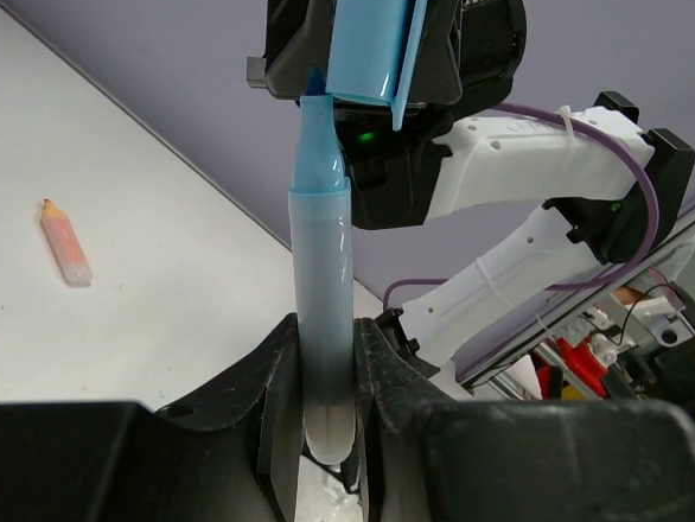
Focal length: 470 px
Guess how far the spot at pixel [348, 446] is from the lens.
1.7 in
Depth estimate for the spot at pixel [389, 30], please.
3.9 in
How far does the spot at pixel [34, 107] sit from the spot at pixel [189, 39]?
9.6 in
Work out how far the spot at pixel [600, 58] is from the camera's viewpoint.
24.0 in
